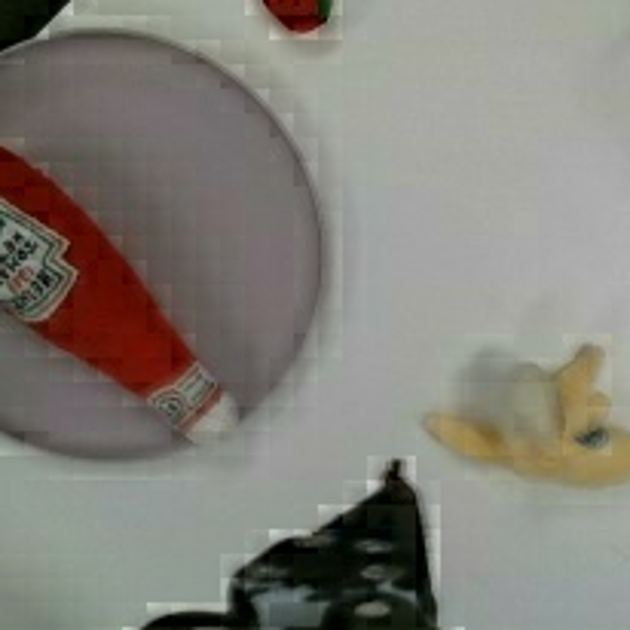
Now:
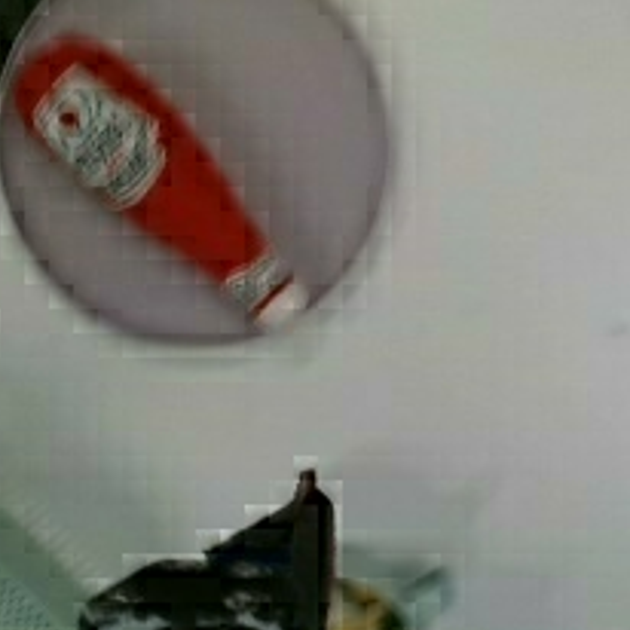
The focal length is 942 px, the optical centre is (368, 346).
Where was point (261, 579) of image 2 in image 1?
on the gripper
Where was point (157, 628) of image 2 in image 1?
on the gripper
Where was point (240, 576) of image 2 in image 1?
on the gripper
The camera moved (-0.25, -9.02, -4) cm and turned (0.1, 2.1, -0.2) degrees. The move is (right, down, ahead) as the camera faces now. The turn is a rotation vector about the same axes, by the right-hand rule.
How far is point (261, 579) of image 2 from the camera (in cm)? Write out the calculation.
In image 1: it moves with the camera, so can't triangulate
Depth by eye: about 11.7 cm
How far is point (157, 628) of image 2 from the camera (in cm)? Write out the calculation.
In image 1: it moves with the camera, so can't triangulate
Depth by eye: about 10.2 cm
